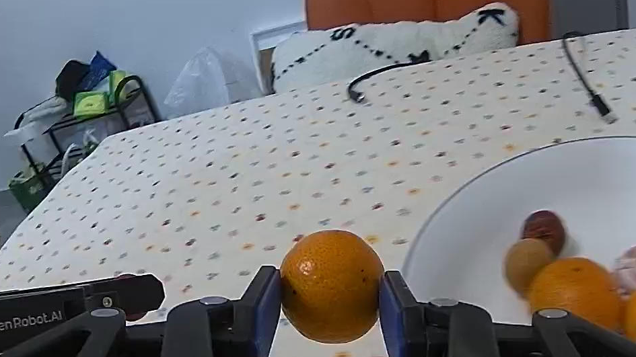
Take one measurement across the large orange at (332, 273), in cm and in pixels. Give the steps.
Physical size ≈ 3.2 cm
Opposite edges: (332, 230), (332, 342)
Size in pixels = 342 − 230 = 112 px
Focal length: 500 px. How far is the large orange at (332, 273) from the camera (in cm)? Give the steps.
Distance = focal length × physical size ÷ size in pixels = 500 × 3.2 ÷ 112 = 14.3 cm
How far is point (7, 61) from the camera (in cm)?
196.5
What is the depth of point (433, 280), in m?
0.228
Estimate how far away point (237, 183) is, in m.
0.421
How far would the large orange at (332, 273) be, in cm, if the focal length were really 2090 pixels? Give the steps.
Distance = focal length × physical size ÷ size in pixels = 2090 × 3.2 ÷ 112 = 59.7 cm
